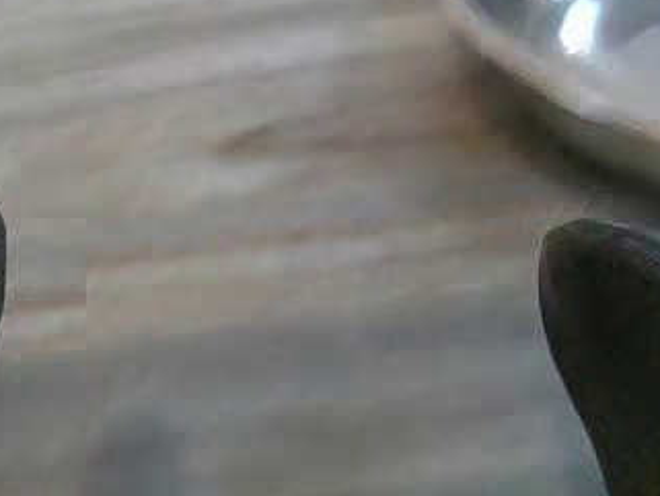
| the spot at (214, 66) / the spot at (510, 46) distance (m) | 0.079 |
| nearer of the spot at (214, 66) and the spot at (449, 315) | spot at (449, 315) |
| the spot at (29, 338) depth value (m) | 0.142 |
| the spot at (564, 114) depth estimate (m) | 0.164 |
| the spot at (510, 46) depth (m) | 0.165 |
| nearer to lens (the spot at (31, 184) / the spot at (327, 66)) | spot at (31, 184) |
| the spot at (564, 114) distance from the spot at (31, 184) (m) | 0.110 |
